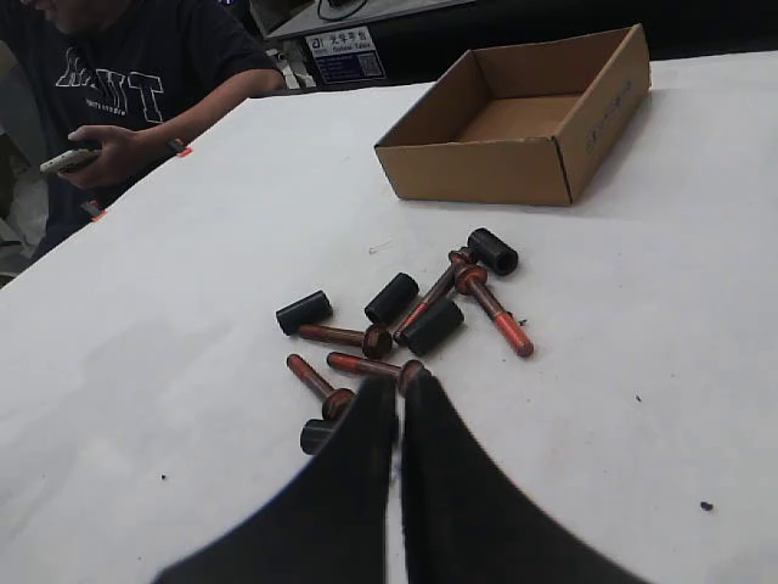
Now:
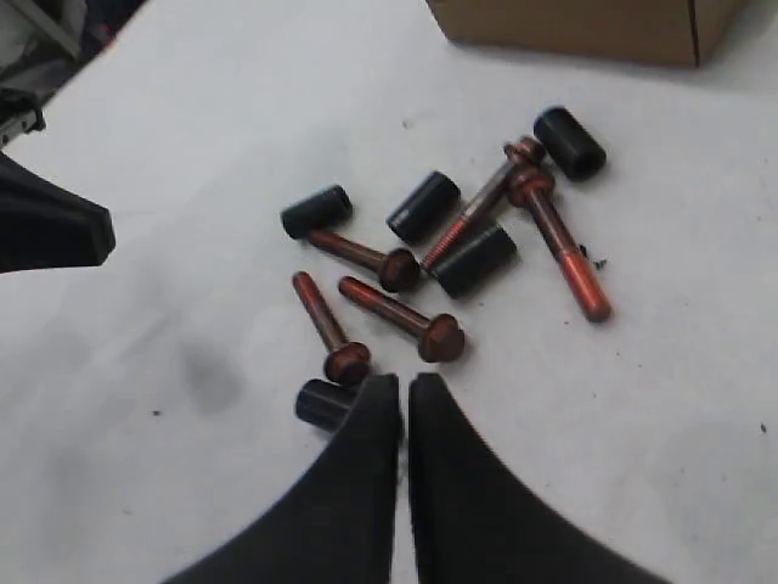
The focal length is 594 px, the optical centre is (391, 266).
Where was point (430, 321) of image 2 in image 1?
[404, 365]
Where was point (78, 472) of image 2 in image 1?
[88, 536]
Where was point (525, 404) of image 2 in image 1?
[479, 414]
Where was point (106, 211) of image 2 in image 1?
moved
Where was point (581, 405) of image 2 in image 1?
[519, 408]
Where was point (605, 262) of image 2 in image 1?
[526, 320]
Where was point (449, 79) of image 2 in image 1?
[401, 222]
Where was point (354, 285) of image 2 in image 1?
[340, 356]
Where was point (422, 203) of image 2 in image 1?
[391, 294]
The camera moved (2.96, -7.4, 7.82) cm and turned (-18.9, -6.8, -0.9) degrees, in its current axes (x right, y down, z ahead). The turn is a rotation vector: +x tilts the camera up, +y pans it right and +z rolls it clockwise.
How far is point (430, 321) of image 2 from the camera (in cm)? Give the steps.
In image 1: (404, 365)
Lens distortion: small
With the camera's turn undone = (404, 365) rotated by (18.9, 6.8, 0.9) degrees = (476, 168)
Shift in y = 168 - 321 = -153 px
Pixels from centre = 168 - 266 = -98 px
Depth = (focal length * move down - pixels from centre * move ahead) / shift = (594 * (-7.4) - (-98) * 7.82) / (-153) = (-4395.6 - (-766.36)) / (-153) = -3629.24 / (-153) = 23.7 cm
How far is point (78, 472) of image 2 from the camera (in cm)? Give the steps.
In image 1: (88, 536)
Lens distortion: small
With the camera's turn undone = (88, 536) rotated by (18.9, 6.8, 0.9) degrees = (191, 313)
Shift in y = 313 - 472 = -159 px
Pixels from centre = 313 - 266 = 47 px
Depth = (focal length * move down - pixels from centre * move ahead) / shift = (594 * (-7.4) - 47 * 7.82) / (-159) = (-4395.6 - 367.54) / (-159) = -4763.14 / (-159) = 30.0 cm
